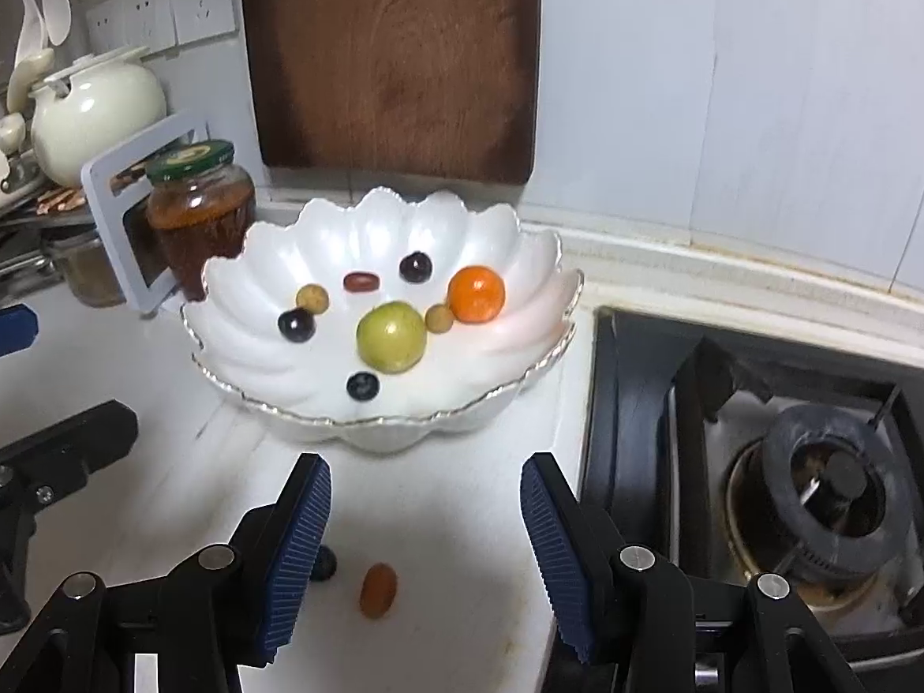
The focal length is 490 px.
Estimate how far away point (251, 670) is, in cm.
19.0
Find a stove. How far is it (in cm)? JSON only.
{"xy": [828, 500], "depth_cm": 18.9}
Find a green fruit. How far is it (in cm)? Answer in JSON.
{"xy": [392, 335], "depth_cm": 32.2}
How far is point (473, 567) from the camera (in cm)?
23.9
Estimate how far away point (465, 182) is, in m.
0.443
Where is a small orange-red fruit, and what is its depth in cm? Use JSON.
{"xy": [377, 588], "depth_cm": 22.0}
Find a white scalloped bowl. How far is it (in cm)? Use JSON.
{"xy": [259, 374], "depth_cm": 33.9}
